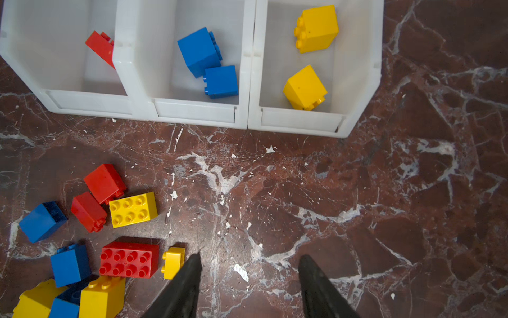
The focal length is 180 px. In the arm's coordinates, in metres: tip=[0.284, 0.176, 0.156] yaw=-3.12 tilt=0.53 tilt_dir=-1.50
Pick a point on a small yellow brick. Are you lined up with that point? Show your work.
Small yellow brick: at (173, 256)
Spot straight below the gripper: (249, 206)
Gap right in the picture ≈ -0.095 m
Gap up in the picture ≈ -0.055 m
Picture right, in the arm's axes = (cos(yaw), sin(yaw)) = (cos(-3.12), sin(-3.12)) = (-1.000, -0.022)
Picture up, in the arm's axes = (-sin(yaw), cos(yaw)) = (0.022, -1.000)
Move = gap right * picture right + gap up * picture up = -0.095 * (-1.000, -0.022) + (-0.055) * (0.022, -1.000) = (0.094, 0.057) m
New position = tip + move = (0.284, 0.176) + (0.094, 0.057) = (0.378, 0.233) m
Length of the move = sqrt(0.094^2 + 0.057^2) = 0.110 m
Lined up (within 0.02 m)? 0.110 >= 0.02, so no
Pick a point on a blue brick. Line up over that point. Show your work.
Blue brick: at (198, 45)
Spot straight below the gripper: (249, 206)
Gap right in the picture ≈ -0.058 m
Gap up in the picture ≈ 0.184 m
Picture right, in the arm's axes = (cos(yaw), sin(yaw)) = (cos(-3.12), sin(-3.12)) = (-1.000, -0.022)
Picture up, in the arm's axes = (-sin(yaw), cos(yaw)) = (0.022, -1.000)
Move = gap right * picture right + gap up * picture up = -0.058 * (-1.000, -0.022) + 0.184 * (0.022, -1.000) = (0.062, -0.183) m
New position = tip + move = (0.284, 0.176) + (0.062, -0.183) = (0.346, -0.007) m
Length of the move = sqrt(0.062^2 + (-0.183)^2) = 0.193 m
Lined up before moving (within 0.02 m)? 0.193 >= 0.02, so no
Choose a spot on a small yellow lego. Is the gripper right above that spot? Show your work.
Small yellow lego: at (316, 30)
Spot straight below the gripper: (249, 206)
Gap right in the picture ≈ 0.082 m
Gap up in the picture ≈ 0.201 m
Picture right, in the arm's axes = (cos(yaw), sin(yaw)) = (cos(-3.12), sin(-3.12)) = (-1.000, -0.022)
Picture up, in the arm's axes = (-sin(yaw), cos(yaw)) = (0.022, -1.000)
Move = gap right * picture right + gap up * picture up = 0.082 * (-1.000, -0.022) + 0.201 * (0.022, -1.000) = (-0.078, -0.203) m
New position = tip + move = (0.284, 0.176) + (-0.078, -0.203) = (0.206, -0.027) m
Length of the move = sqrt((-0.078)^2 + (-0.203)^2) = 0.217 m
Lined up (within 0.02 m)? 0.217 >= 0.02, so no
